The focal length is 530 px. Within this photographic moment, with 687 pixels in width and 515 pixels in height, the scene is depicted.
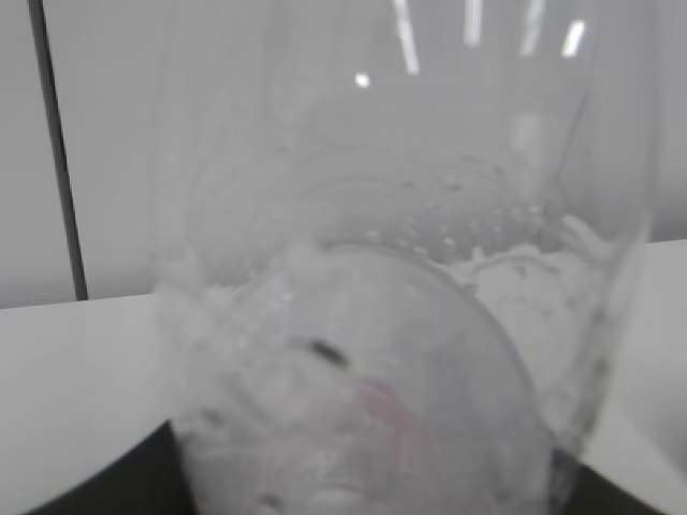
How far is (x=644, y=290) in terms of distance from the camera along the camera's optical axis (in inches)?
17.15

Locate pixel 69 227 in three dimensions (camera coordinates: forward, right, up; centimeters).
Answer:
(32.0, -16.7, 0.9)

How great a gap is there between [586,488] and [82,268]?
32.6 cm

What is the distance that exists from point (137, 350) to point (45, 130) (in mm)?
131

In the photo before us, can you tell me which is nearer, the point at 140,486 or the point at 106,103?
the point at 140,486

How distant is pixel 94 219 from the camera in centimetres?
32.0

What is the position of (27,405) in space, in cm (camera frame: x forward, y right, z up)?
(23.2, -13.9, -7.1)

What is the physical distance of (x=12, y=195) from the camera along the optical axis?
0.969 ft

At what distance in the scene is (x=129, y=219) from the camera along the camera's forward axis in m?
0.328

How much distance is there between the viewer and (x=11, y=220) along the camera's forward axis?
0.300 meters

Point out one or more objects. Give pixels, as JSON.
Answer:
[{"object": "bottle", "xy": [408, 269]}]

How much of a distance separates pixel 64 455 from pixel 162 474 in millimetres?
178

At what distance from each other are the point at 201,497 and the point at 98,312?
0.836ft

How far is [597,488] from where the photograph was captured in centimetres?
7.1

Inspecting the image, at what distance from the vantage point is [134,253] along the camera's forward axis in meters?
0.334

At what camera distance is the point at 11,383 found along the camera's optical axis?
0.788 feet

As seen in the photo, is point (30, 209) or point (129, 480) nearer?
point (129, 480)

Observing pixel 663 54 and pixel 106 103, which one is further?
pixel 663 54
